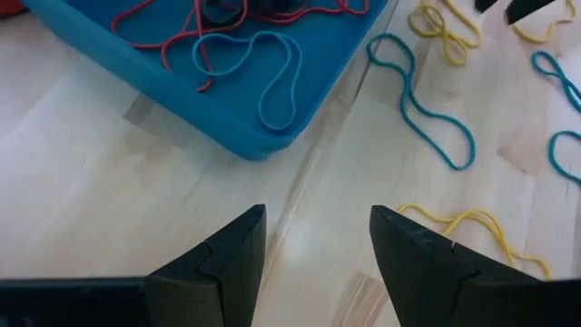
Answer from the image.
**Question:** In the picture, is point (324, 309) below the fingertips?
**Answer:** Yes.

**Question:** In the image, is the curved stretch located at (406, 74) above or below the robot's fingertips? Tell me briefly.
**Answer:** In the image, the curved stretch located at (406, 74) is above the robot's fingertips.

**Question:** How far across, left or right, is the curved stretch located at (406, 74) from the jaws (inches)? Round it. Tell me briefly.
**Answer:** 3 in right to line up with the curved stretch located at (406, 74).

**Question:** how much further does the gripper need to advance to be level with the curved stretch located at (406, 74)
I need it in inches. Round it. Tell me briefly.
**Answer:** The curved stretch located at (406, 74) is 7 in ahead.

